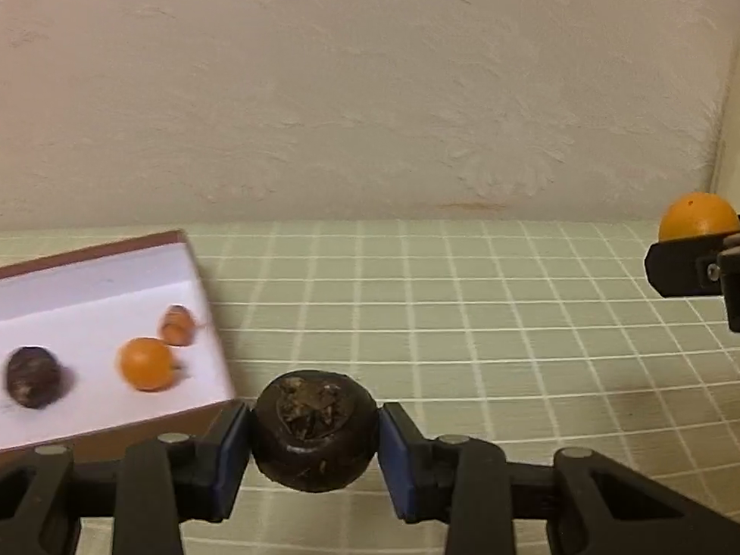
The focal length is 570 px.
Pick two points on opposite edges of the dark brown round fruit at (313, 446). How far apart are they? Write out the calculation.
True size ≈ 3.3 cm
Edge pixels: (313, 370), (313, 491)
Apparent size = 491 - 370 = 121 px
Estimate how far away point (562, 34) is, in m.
0.445
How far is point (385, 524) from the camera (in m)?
0.235
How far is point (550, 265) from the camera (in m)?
0.433
